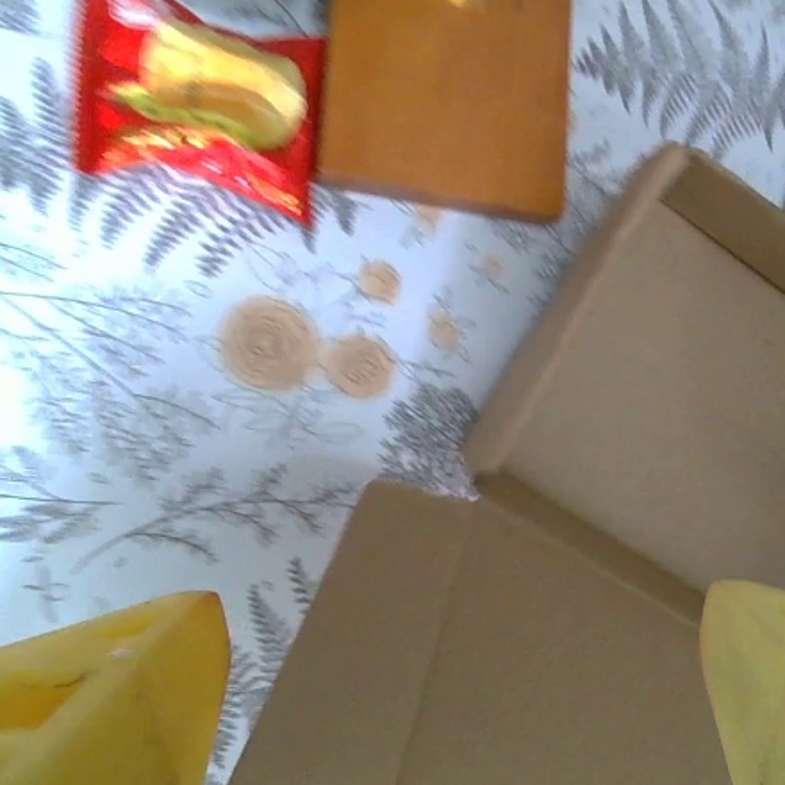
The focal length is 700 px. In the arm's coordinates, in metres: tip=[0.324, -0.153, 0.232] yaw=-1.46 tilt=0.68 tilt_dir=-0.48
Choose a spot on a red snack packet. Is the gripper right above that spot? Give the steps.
Red snack packet: at (182, 93)
Going straight down, the gripper lands at: (249, 499)
Error right in the picture: about -0.032 m
Error up in the picture: about 0.159 m
Picture right, in the arm's axes = (cos(yaw), sin(yaw)) = (cos(-1.46), sin(-1.46)) = (0.111, -0.994)
Picture up, in the arm's axes = (-sin(yaw), cos(yaw)) = (0.994, 0.111)
Move = error right * picture right + error up * picture up = -0.032 * (0.111, -0.994) + 0.159 * (0.994, 0.111) = (0.154, 0.049) m
Target = tip + move = (0.324, -0.153) + (0.154, 0.049) = (0.478, -0.104) m
Distance to move = sqrt(0.154^2 + 0.049^2) = 0.162 m
Lined up (within 0.02 m)? 0.162 >= 0.02, so no
